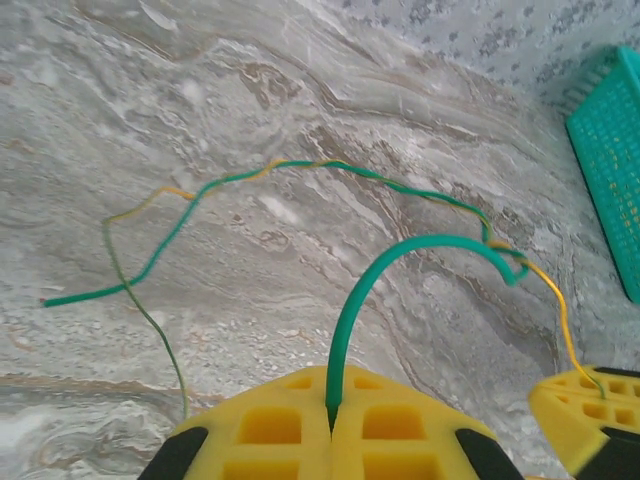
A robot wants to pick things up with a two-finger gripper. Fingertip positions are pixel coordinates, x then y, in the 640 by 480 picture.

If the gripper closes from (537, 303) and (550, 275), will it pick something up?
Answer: Yes

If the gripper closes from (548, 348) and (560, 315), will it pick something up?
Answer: No

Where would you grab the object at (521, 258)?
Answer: [[529, 295], [549, 271]]

